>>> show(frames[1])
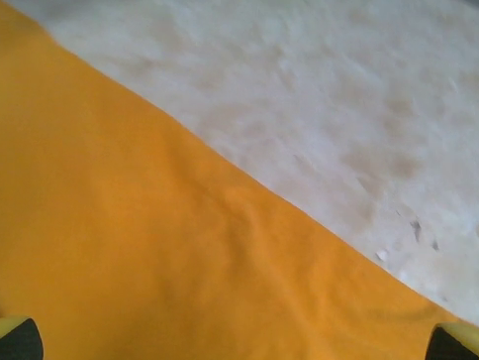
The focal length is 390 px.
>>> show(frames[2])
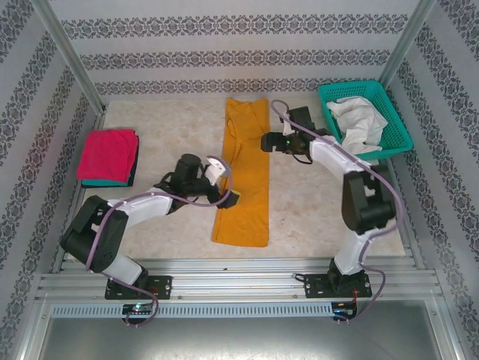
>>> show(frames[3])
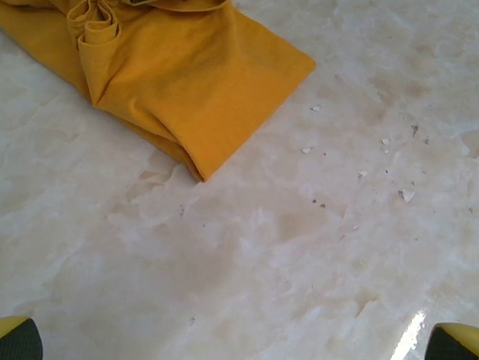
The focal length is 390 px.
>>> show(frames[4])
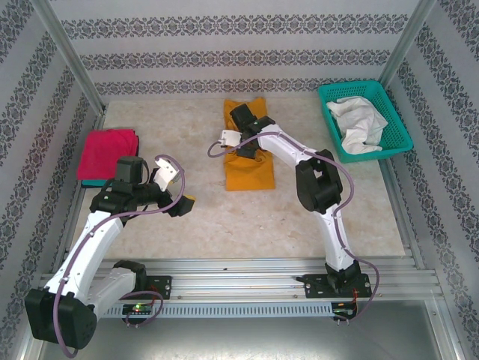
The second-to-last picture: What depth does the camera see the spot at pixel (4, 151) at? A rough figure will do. About 30 centimeters.
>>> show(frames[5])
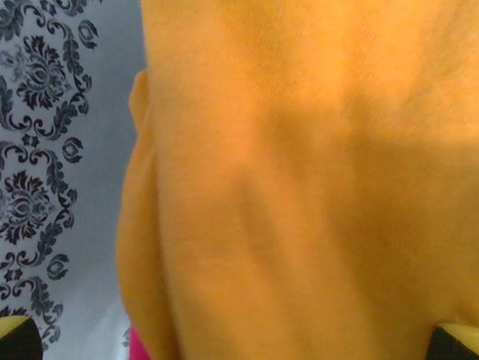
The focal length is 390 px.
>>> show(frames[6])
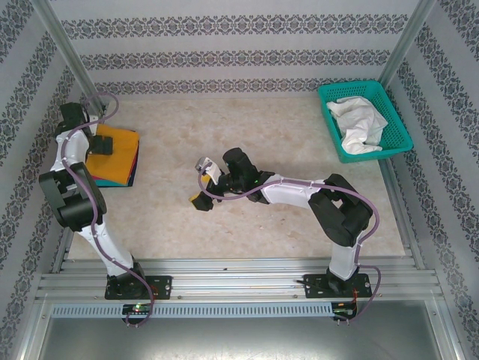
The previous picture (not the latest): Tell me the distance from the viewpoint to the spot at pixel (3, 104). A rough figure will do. About 15 centimeters.
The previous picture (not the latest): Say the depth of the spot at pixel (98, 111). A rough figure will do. About 21 centimeters.
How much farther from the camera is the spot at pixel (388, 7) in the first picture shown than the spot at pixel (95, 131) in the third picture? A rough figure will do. 12 centimeters.
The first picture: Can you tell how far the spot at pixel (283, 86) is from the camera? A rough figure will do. About 32 centimeters.
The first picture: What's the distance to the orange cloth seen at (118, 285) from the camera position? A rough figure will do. About 19 centimeters.
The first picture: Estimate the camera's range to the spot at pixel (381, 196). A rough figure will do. About 28 centimeters.
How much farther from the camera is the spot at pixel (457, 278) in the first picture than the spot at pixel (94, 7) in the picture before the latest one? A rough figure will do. 5 centimeters.
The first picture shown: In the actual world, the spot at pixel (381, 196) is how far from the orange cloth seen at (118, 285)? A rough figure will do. About 19 centimeters.
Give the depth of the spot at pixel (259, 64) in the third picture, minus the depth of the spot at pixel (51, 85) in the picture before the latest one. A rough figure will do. 19 centimeters.
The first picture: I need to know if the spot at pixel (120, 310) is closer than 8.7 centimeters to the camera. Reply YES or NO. NO.
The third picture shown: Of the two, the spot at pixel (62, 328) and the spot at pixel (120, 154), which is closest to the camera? The spot at pixel (62, 328).
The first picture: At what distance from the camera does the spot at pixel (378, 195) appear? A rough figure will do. About 28 centimeters.
